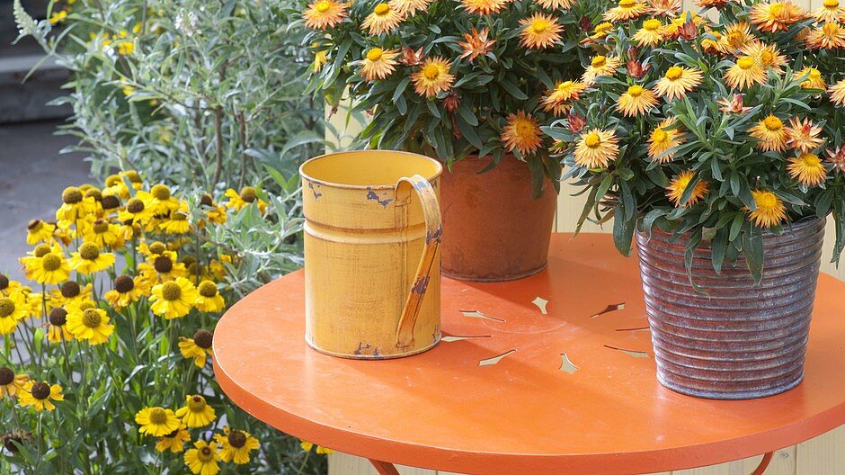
Operator: What is the maximum extent of the watering can handle near (426, 252)? Give it in m.
Robot: My estimate is 0.15 metres.
Operator: Depth to the watering can handle near (426, 252), please. Give it in m.
Robot: The depth is 1.49 metres.
Operator: What's the minimum gripper opening that fits around the galvanized metal planter near (731, 314)? Give it in m.
Robot: That'd be about 0.15 metres.
Operator: Estimate the real-world distance between the watering can handle near (426, 252) and the orange round table near (540, 377). Give it in m.
Robot: Just about 0.15 metres.
